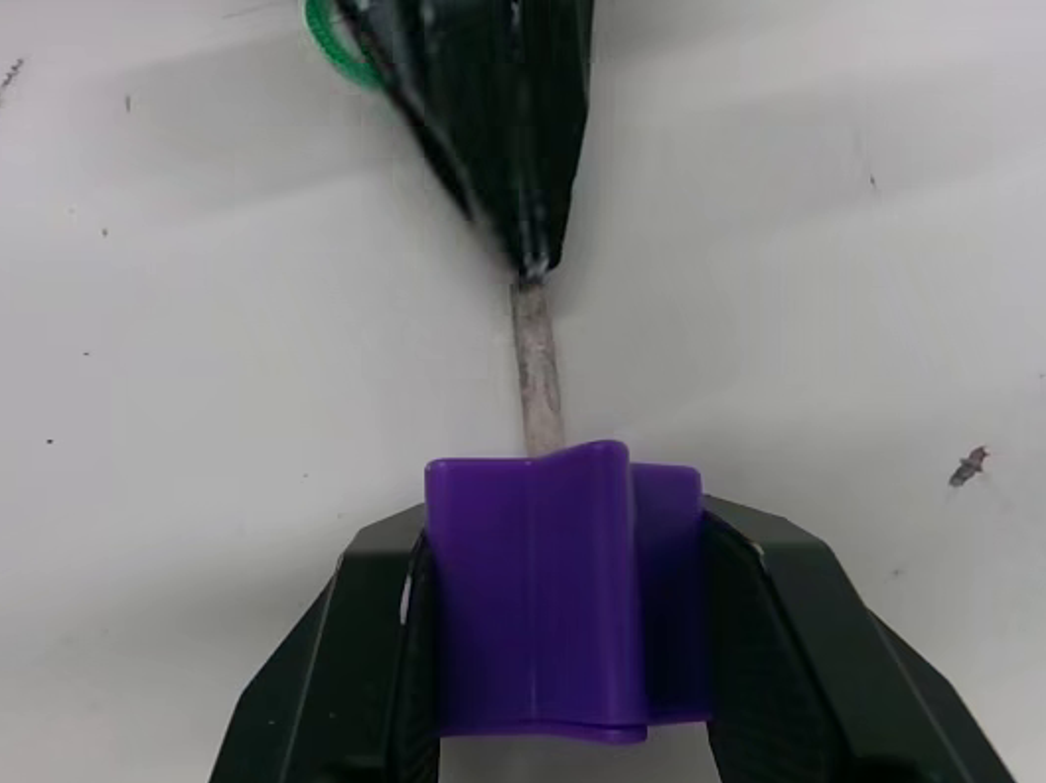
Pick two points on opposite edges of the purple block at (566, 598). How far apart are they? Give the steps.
Real span ≈ 2.9 cm
Edges: (560, 452), (573, 736)
Span in pixels = √((573 − 560)² + (736 − 452)²) = 284 px
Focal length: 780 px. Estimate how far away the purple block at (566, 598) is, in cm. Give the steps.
Distance = focal length × real span / span in pixels = 780 × 2.9 / 284 = 8.0 cm
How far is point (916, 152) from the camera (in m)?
0.116
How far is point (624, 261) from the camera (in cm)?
10.8
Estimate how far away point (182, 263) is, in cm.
11.0
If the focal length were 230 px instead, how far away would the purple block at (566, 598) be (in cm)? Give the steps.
Distance = focal length × real span / span in pixels = 230 × 2.9 / 284 = 2.3 cm
